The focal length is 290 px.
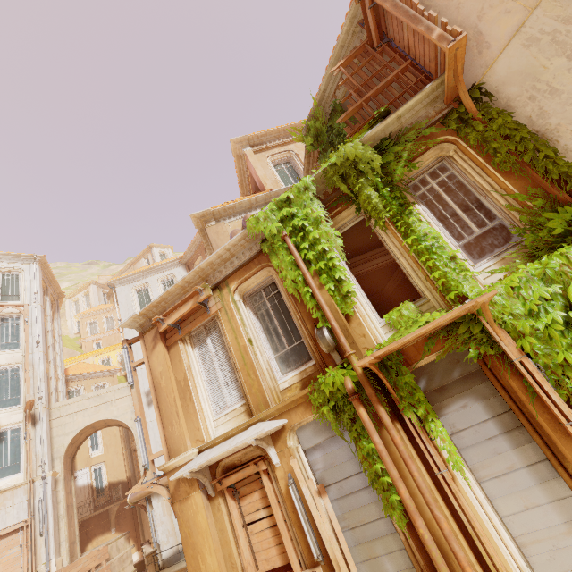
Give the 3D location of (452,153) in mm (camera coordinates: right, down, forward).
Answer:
(3838, -3056, 6586)

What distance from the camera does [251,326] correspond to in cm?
800

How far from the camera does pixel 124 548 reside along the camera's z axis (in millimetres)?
18734

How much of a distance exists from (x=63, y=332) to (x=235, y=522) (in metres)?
51.6

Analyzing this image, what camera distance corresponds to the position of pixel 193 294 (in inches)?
334

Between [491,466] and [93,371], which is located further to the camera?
[93,371]

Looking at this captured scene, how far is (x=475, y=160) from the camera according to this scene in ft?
20.4

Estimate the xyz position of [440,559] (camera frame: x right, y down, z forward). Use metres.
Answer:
(2.38, 4.23, 4.42)

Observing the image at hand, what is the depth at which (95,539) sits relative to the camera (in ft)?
76.1

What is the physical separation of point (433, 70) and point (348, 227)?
13.3 ft

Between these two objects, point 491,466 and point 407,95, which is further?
point 407,95

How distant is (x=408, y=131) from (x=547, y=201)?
3.23 m

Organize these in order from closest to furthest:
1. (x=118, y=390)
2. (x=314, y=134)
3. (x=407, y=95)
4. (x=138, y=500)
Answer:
(x=407, y=95) → (x=314, y=134) → (x=138, y=500) → (x=118, y=390)

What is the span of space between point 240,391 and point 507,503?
5904mm

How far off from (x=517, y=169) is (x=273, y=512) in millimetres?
9030

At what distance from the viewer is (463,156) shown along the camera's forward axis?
644 centimetres

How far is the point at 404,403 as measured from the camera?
5.48 m

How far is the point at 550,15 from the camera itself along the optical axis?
5117 mm

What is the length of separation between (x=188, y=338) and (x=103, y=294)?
5020 cm

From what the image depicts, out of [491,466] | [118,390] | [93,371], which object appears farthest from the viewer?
[93,371]

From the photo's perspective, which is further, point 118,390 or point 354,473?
point 118,390

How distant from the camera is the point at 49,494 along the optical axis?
15.9 metres

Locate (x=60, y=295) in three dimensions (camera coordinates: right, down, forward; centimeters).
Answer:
(-2165, 90, 2744)
